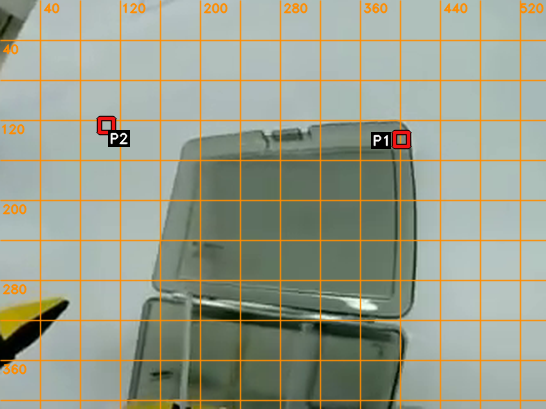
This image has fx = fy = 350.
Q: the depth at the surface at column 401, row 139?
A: 8.1 in
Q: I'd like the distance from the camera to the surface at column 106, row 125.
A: 14.1 in
